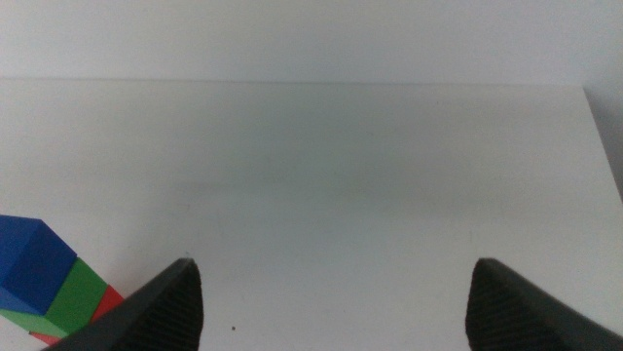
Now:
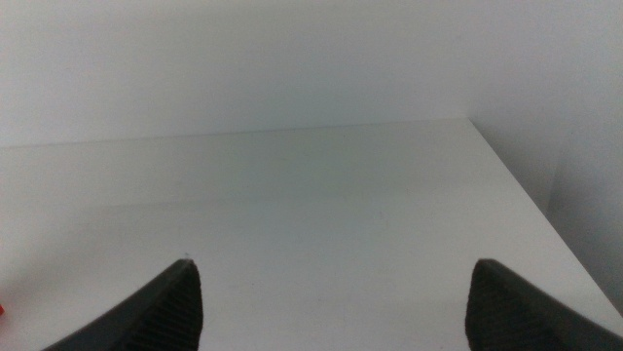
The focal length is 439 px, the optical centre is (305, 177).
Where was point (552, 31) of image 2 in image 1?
out of view
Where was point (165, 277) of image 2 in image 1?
on the gripper
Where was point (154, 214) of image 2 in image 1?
[249, 203]
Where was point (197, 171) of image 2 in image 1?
[285, 144]
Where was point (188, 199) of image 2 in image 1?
[280, 185]
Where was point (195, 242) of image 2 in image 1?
[290, 247]
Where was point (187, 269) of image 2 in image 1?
on the gripper
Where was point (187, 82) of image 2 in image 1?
[274, 35]
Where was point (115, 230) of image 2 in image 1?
[215, 219]
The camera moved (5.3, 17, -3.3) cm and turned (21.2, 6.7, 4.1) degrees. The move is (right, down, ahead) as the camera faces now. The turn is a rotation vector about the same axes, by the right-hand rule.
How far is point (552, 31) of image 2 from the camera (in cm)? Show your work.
Same point in image 1: out of view, so can't triangulate
Depth ≈ 57.7 cm
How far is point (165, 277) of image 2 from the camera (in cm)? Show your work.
Same point in image 1: it moves with the camera, so can't triangulate
Depth ≈ 10.3 cm
